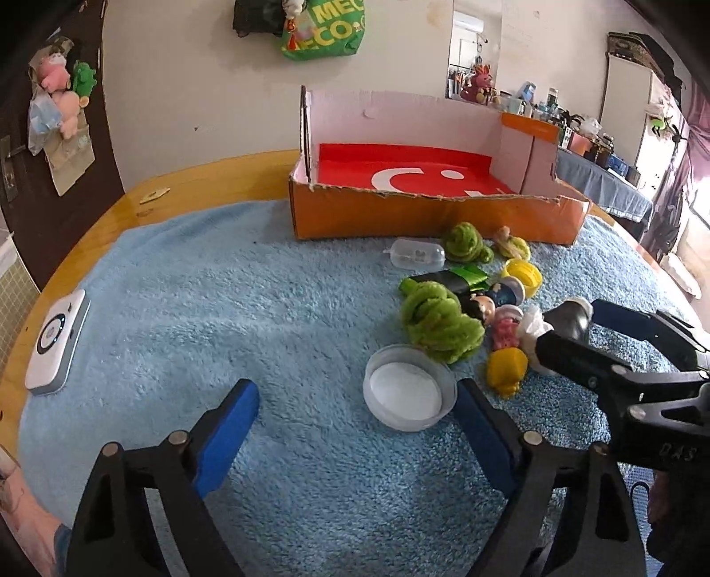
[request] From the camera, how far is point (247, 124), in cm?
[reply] Somewhere near 99.1cm.
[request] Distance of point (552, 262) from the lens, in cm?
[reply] 19.3cm.
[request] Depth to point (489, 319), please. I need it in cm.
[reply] Estimated at 13.3cm.
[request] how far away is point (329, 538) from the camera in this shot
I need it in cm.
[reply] It's about 7.5cm away.
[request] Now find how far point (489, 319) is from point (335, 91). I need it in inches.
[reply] It comes to 12.9in.
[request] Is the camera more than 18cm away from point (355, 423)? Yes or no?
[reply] No
